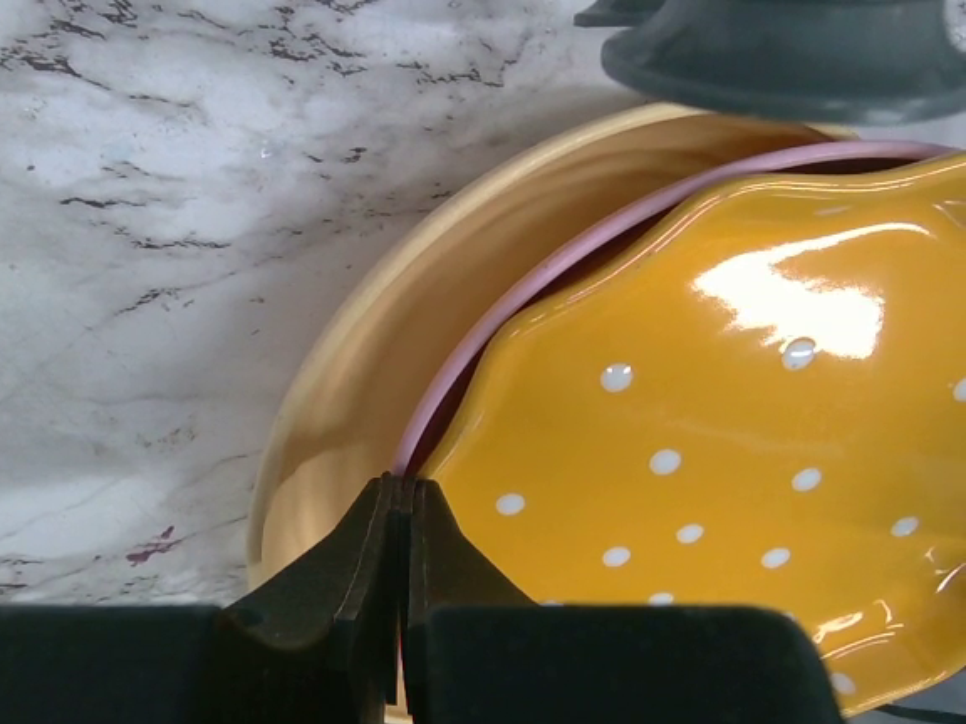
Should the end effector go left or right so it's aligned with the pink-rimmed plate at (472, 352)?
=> Pretty sure it's right.
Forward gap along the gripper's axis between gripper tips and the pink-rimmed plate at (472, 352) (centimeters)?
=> 1.7 centimeters along the approach axis.
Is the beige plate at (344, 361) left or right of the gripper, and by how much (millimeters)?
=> I'd say 13 millimeters left.
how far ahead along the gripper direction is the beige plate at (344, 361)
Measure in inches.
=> Approximately 0.8 inches.
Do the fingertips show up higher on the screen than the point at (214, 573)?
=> Yes.
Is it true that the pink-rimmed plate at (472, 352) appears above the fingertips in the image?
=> Yes.
